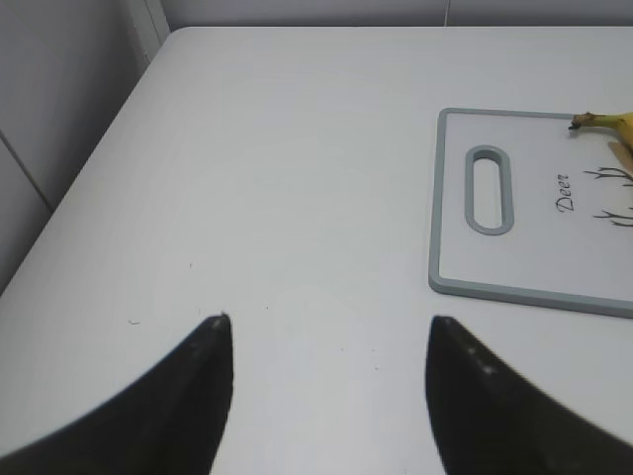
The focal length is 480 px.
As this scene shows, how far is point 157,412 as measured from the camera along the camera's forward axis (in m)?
0.08

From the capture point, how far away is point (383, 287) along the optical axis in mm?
393

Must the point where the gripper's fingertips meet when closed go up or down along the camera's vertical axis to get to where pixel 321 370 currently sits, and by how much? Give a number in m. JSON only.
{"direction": "down", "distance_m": 0.077}

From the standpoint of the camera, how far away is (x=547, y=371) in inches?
13.34

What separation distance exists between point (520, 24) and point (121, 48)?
52.9 centimetres

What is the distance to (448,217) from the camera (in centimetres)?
43.0

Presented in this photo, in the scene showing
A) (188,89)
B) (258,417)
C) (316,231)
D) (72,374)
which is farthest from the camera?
(188,89)

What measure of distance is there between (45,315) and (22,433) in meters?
0.10

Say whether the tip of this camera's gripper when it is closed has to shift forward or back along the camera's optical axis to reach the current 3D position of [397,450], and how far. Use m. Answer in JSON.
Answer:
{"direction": "forward", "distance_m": 0.194}

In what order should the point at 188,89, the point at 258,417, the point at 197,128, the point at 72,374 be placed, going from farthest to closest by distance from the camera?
1. the point at 188,89
2. the point at 197,128
3. the point at 72,374
4. the point at 258,417

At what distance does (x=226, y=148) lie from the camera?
523 mm

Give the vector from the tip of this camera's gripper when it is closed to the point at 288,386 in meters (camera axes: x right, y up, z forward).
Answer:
(-0.024, -0.086, 0.227)

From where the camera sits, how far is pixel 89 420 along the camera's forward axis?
7.5cm

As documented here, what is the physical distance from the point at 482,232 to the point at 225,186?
24.7 centimetres

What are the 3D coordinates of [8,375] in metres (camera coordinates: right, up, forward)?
(-0.236, -0.118, 0.371)

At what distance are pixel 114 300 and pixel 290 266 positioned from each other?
14.9 centimetres

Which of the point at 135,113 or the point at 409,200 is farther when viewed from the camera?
the point at 135,113

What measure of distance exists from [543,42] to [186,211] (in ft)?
1.54

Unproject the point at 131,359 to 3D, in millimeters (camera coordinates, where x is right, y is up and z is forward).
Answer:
(-143, -107, 371)

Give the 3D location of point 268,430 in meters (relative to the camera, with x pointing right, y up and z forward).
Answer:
(-0.034, -0.142, 0.328)

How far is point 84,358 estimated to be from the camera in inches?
14.77

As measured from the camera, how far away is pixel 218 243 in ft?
1.44

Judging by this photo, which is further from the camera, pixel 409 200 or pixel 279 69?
pixel 279 69

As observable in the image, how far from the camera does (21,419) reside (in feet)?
1.14

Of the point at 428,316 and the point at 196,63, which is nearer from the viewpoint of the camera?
the point at 428,316

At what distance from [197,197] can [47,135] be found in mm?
176

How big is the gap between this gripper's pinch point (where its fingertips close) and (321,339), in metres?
0.26
